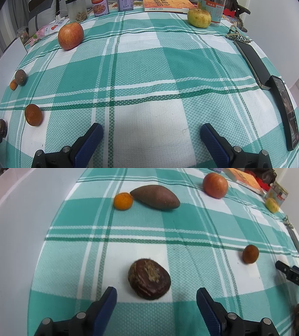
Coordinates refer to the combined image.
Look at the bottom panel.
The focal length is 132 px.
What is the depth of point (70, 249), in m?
0.146
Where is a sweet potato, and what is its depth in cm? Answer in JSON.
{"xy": [155, 197], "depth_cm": 18.9}
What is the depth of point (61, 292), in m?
0.116
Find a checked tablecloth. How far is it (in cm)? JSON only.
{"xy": [189, 224], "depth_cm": 20.4}
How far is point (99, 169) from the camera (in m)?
0.284
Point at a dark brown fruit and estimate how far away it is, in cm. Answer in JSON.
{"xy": [149, 278], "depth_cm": 12.0}
